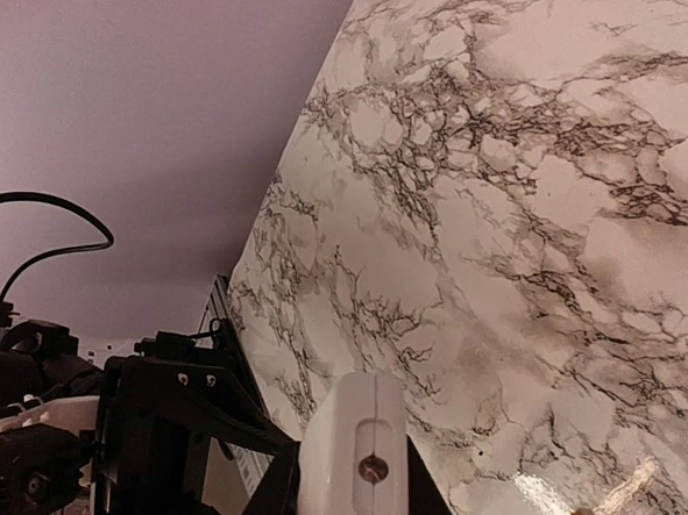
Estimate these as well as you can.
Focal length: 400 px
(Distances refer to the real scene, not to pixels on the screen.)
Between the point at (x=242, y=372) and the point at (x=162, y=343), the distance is 0.120 meters.
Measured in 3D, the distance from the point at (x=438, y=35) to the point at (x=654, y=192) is 0.268 meters.
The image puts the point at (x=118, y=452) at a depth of 0.157 meters.
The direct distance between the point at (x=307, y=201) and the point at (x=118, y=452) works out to 0.382 meters.
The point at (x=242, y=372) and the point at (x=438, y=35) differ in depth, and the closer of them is the point at (x=438, y=35).
